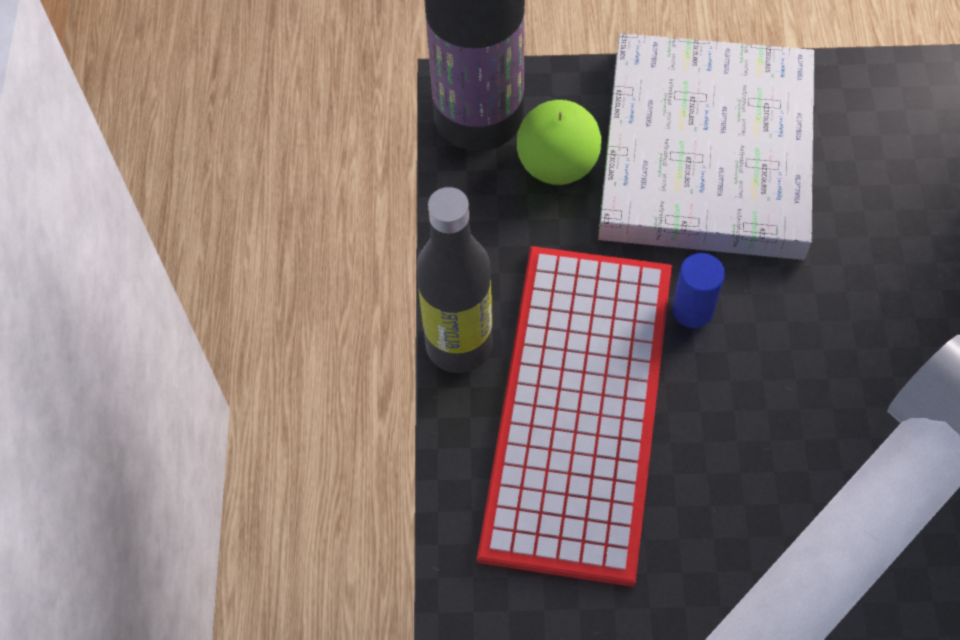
1. Tell me: the bottle at (454,287) or the box at (710,147), which is nearer the camera?
the bottle
2. Guess how far the keyboard at (578,418) is from the lens.
114.6 cm
3. What's the camera depth reading for the cylinder at (697,290)?
113.9 cm
4. Is the point at (586,569) nearer the camera than the point at (250,184) is? (Y/N)
Y
5. nearer the camera? the point at (709,50) or the point at (629,573)
the point at (629,573)
6. The point at (788,286) — depth?
121.7 cm
